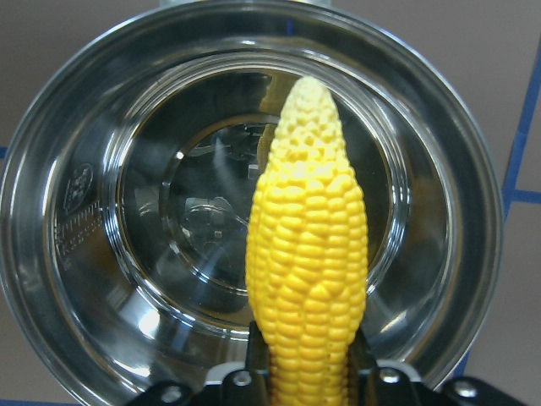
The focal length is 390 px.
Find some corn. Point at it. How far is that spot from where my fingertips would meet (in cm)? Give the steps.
Where the fingertips would meet: pixel (303, 344), depth ≈ 16.0 cm
Corn: pixel (307, 243), depth ≈ 12.4 cm
Ahead = object depth − fingertip depth = 12.4 − 16.0 = -3.6 cm
Right of the fingertips ≈ -0.1 cm
Down from the fingertips ≈ -4.6 cm
Straight-line distance = √(ahead² + right² + down²) = √((-3.6)² + (-0.1)² + (-4.6)²) = 5.8 cm
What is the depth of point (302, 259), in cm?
12.5
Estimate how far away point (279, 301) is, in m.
0.130
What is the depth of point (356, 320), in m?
0.132
